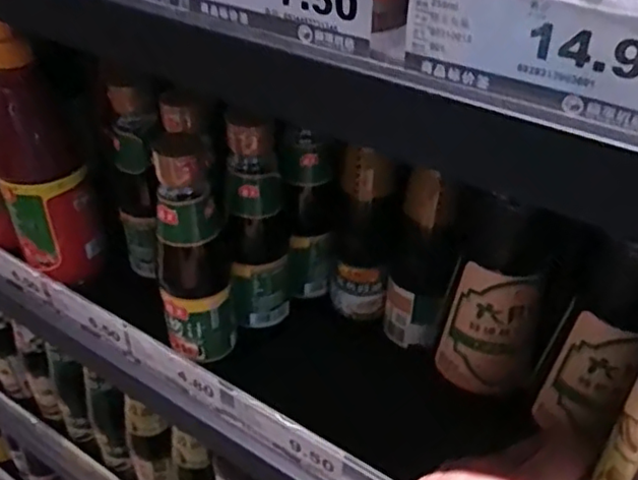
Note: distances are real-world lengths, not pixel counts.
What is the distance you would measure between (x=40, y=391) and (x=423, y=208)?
0.567 meters

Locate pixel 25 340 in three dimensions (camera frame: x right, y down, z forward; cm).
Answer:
(-33.3, 11.4, 73.8)

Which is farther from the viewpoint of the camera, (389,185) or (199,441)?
(199,441)

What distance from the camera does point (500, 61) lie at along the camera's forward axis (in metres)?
0.213

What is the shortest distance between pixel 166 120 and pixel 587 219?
0.914 feet

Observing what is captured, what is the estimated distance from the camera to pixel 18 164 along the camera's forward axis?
0.563 meters

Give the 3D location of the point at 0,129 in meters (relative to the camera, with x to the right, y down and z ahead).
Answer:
(-0.259, -0.090, 0.527)

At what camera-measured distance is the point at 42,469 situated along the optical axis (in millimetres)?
1014

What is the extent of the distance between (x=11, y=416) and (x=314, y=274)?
548mm

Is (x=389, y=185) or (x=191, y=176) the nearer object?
(x=191, y=176)

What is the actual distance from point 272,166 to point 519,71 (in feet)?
0.849

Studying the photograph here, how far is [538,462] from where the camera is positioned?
347 mm

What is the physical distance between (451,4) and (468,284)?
0.234m

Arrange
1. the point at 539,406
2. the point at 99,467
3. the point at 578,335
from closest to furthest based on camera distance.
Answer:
the point at 578,335
the point at 539,406
the point at 99,467

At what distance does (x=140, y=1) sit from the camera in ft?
0.945

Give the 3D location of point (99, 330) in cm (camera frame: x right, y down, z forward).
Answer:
(-18.0, 7.4, 53.1)

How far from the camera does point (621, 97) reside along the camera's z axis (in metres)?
0.198

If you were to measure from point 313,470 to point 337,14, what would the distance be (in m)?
0.315

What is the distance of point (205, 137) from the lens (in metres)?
0.476

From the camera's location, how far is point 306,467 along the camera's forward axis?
0.443 meters

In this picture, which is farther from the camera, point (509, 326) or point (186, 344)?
point (186, 344)

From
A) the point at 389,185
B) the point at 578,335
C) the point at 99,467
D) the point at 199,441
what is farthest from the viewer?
the point at 99,467

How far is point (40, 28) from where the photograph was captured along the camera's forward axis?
1.299 ft
